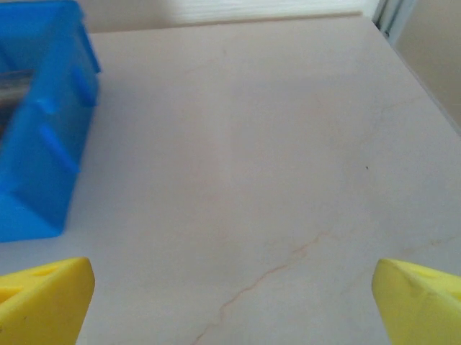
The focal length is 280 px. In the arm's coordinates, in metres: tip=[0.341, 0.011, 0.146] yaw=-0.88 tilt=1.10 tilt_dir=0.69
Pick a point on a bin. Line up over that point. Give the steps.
Bin: pixel (39, 136)
Spot straight below the gripper: (233, 329)
Gap right in the image: about -0.145 m
Gap up in the image: about 0.117 m
Image right, in the arm's axes = (cos(yaw), sin(yaw)) = (cos(-0.88), sin(-0.88)) = (0.637, -0.771)
Image up, in the arm's axes = (-sin(yaw), cos(yaw)) = (0.771, 0.637)
Move = gap right * image right + gap up * image up = -0.145 * (0.637, -0.771) + 0.117 * (0.771, 0.637) = (-0.002, 0.186) m
Target = tip + move = (0.341, 0.011) + (-0.002, 0.186) = (0.339, 0.197) m
Distance to move = sqrt((-0.002)^2 + 0.186^2) = 0.186 m
Lined up already (within 0.02 m)? 0.186 >= 0.02, so no
